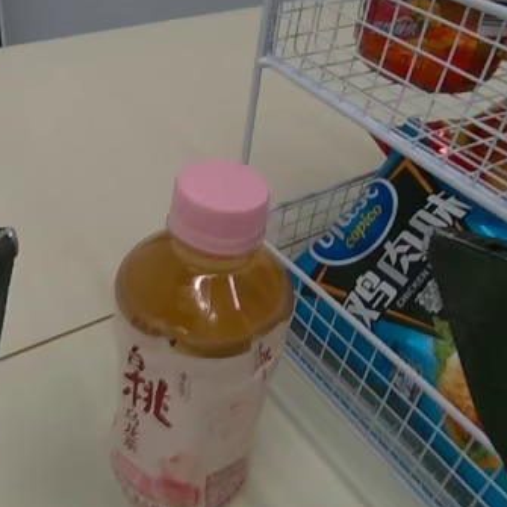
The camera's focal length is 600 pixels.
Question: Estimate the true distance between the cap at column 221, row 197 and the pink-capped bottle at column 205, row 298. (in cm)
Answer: Around 3.2 centimeters.

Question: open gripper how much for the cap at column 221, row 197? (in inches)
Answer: It measures about 1.1 inches.

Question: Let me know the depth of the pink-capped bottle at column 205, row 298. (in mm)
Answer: Around 183 millimeters.

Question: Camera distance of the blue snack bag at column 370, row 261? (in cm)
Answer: 27.6 centimeters.

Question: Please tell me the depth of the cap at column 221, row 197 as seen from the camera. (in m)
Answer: 0.176 meters, roughly.

